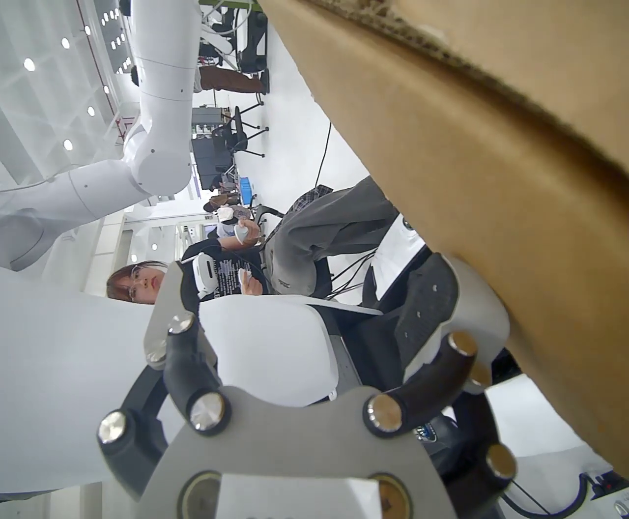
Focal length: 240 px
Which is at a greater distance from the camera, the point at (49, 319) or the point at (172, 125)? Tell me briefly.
Probably the point at (172, 125).
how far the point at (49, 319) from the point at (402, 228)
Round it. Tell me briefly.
Roughly 66 centimeters.
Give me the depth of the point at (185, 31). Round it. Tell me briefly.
About 28 centimeters.
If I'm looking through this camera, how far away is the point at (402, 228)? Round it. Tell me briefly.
The point at (402, 228) sits about 60 centimeters away.
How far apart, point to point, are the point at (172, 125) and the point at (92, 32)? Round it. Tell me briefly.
I'd say 681 centimeters.
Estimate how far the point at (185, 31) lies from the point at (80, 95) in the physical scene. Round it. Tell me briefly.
approx 674 centimeters
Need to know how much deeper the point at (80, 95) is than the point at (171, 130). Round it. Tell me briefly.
405 centimeters behind.
